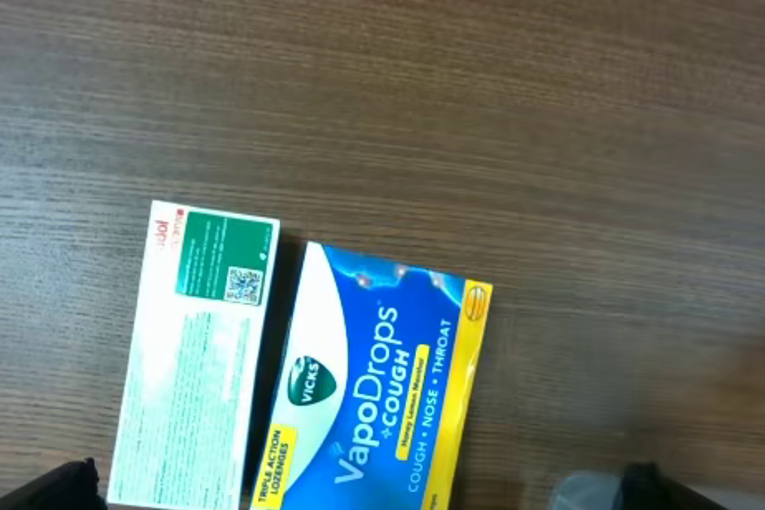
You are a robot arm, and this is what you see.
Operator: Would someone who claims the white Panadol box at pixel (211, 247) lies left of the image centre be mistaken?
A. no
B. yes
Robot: A
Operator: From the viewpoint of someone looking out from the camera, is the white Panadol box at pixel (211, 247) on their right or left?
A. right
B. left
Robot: B
